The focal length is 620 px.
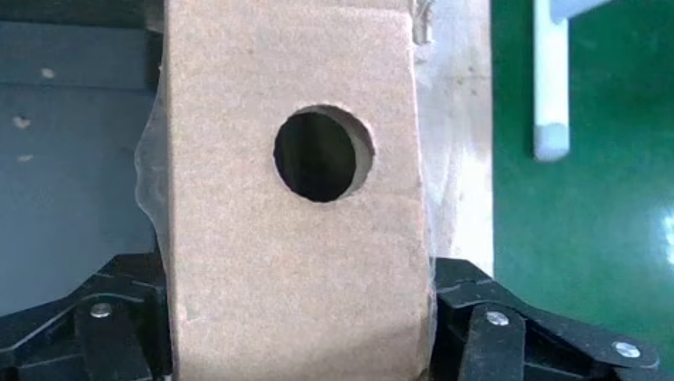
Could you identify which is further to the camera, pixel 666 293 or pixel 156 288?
pixel 666 293

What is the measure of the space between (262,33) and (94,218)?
330mm

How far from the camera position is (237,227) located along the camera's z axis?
0.113 metres

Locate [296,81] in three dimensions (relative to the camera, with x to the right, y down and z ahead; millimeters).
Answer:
(-8, -21, 119)

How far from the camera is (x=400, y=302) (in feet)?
0.398

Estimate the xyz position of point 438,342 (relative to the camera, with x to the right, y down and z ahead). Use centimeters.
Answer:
(2.0, 3.0, 12.6)

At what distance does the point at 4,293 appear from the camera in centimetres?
38.9

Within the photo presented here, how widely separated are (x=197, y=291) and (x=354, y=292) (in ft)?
0.098

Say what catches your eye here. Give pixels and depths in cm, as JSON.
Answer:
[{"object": "box", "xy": [289, 41], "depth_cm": 11.9}]

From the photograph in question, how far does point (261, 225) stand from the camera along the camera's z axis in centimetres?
11.5

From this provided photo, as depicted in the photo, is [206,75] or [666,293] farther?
[666,293]

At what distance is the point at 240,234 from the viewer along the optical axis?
0.114m

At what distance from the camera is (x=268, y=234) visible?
0.115m

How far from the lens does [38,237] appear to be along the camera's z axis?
15.54 inches

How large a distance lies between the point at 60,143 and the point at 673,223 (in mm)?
1221

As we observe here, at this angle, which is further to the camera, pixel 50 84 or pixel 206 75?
pixel 50 84

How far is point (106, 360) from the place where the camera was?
0.096 metres

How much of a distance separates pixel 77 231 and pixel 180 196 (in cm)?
32.9
